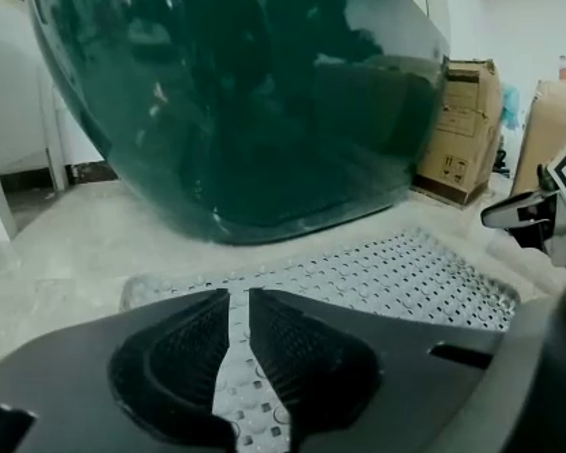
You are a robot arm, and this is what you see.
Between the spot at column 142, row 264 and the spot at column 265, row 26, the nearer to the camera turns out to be the spot at column 265, row 26.
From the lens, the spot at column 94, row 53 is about 12.3 centimeters away.
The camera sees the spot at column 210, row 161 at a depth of 27.6 centimeters.
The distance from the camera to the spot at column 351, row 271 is 38.2 centimeters.
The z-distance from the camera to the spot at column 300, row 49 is 21.1 centimeters.
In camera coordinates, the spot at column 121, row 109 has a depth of 18.7 centimeters.
